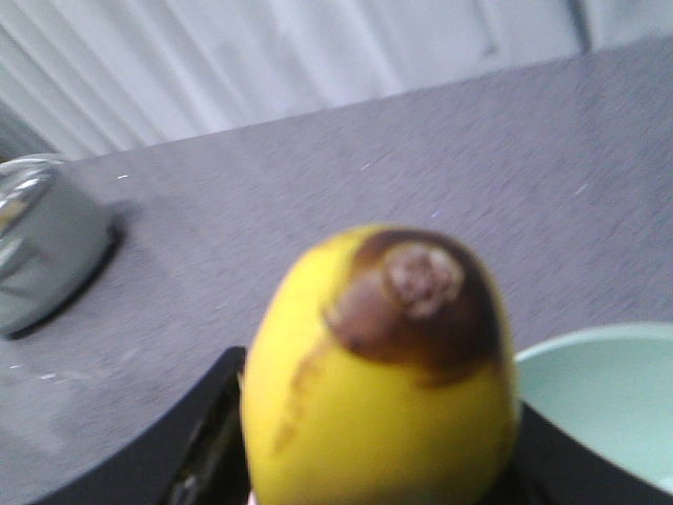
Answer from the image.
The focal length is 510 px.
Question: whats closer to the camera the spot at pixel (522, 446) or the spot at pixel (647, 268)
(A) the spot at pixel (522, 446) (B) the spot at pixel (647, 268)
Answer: A

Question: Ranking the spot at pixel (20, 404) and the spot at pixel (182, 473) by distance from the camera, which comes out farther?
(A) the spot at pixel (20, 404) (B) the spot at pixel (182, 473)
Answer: A

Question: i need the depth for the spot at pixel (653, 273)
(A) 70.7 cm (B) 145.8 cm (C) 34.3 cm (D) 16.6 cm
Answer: C

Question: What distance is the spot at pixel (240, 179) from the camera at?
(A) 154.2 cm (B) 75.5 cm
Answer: B

